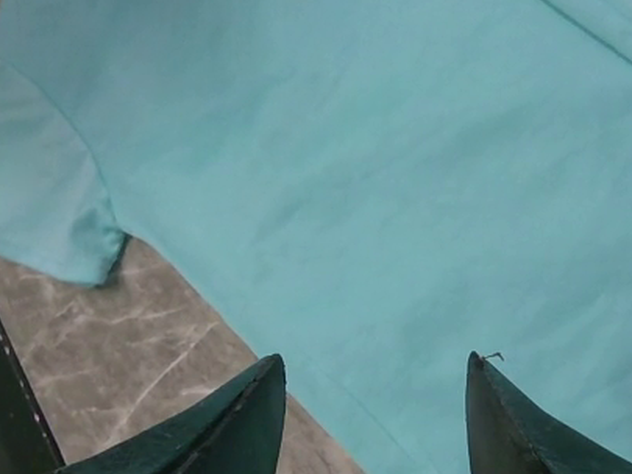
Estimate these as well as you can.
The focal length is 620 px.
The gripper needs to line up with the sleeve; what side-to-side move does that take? left by 0.239 metres
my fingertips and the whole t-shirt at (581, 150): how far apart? roughly 0.183 metres
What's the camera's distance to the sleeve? roughly 0.399 metres
